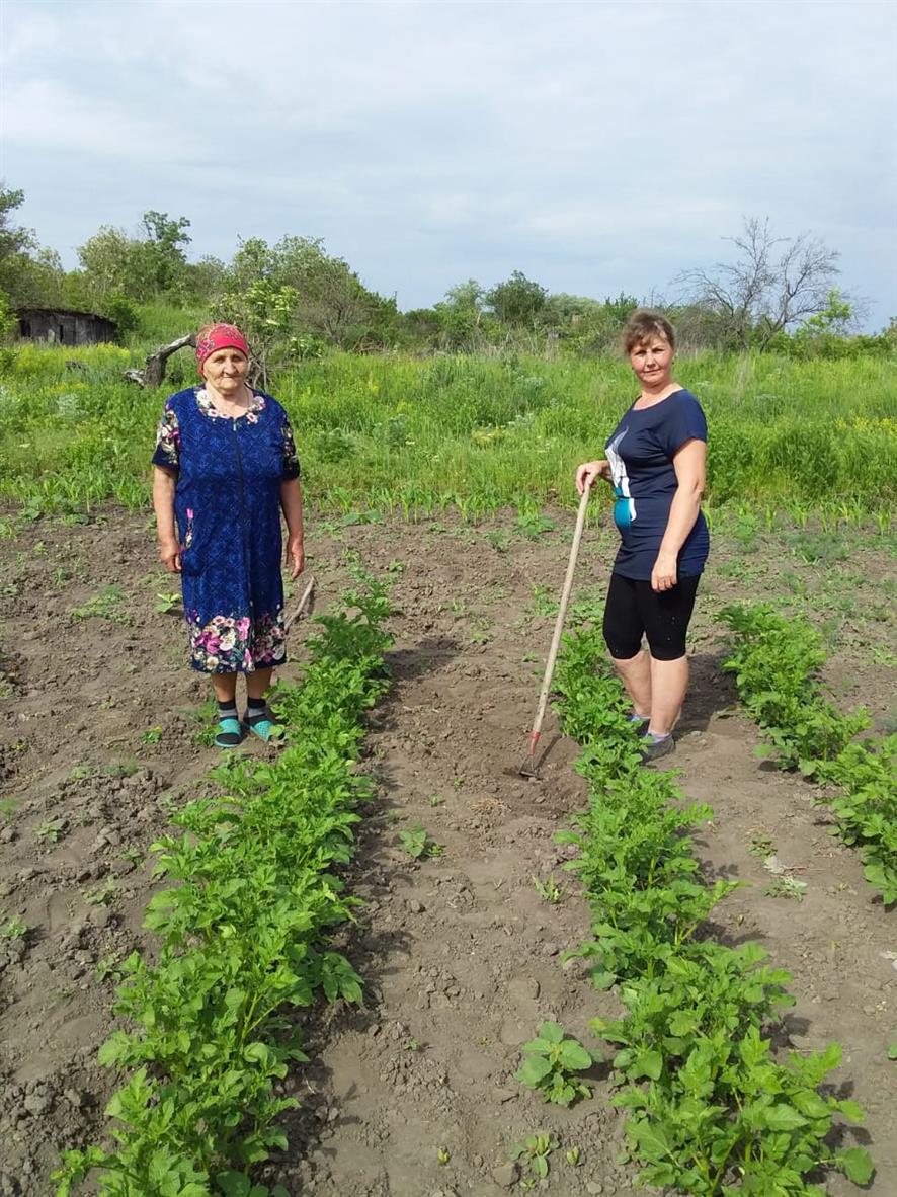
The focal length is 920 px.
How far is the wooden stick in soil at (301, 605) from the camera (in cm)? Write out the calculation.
Opposite edges: (315, 580), (286, 632)
Actual size ≈ 37.7 cm
Apparent size = √((315 − 286)² + (632 − 580)²) = 60 px
Depth = focal length × actual size / apparent size = 920 × 37.7 / 60 = 578.1 cm
